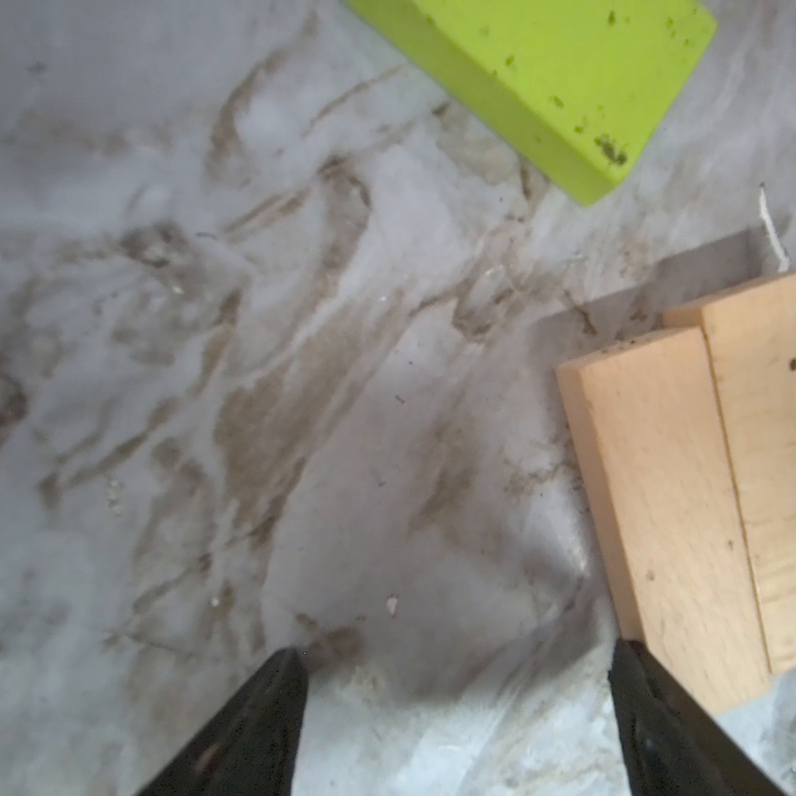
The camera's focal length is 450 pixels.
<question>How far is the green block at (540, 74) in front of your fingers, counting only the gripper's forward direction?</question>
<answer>approximately 1.1 in</answer>
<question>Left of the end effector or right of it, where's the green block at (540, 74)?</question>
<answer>right</answer>
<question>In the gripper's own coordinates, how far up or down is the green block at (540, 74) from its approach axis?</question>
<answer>4.0 in up</answer>
